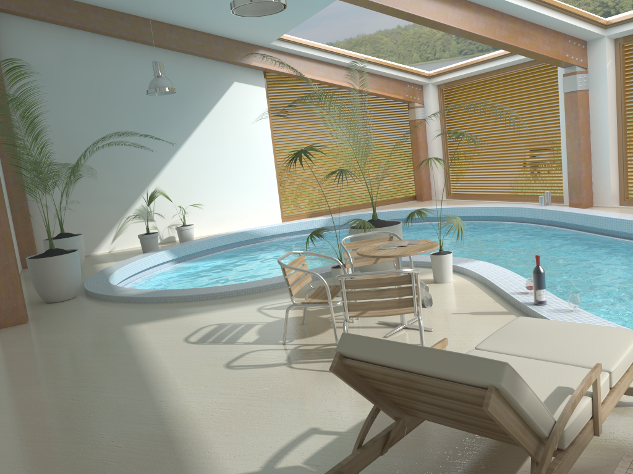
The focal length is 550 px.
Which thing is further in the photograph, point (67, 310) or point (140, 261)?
point (140, 261)

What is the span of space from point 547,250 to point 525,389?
7.10 meters

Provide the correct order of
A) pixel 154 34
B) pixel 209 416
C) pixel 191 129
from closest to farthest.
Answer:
pixel 209 416
pixel 154 34
pixel 191 129

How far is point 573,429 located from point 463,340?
7.06ft

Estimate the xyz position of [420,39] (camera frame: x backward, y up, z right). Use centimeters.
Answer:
(-1904, 688, 360)

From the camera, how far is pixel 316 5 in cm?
972

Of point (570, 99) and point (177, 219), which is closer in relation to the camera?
point (570, 99)

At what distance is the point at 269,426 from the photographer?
10.8 feet

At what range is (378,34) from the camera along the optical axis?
19385mm

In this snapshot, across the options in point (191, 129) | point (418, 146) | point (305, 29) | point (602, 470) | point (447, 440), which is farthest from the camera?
point (305, 29)

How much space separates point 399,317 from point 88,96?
911 cm

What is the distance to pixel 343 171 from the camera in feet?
18.7

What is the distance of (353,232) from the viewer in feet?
21.7

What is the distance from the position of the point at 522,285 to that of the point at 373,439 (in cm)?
353

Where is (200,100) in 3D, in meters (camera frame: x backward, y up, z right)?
(-12.36, 3.09, -2.61)

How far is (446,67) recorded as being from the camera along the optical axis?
13.5 metres

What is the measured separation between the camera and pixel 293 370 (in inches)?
162

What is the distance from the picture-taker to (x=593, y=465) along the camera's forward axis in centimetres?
257

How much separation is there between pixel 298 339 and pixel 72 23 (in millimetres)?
9202

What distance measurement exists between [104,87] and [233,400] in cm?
966

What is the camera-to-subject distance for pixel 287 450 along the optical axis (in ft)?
9.86

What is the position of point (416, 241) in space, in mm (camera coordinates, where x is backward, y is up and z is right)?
(-4864, -36, 891)

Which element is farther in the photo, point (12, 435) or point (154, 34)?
point (154, 34)
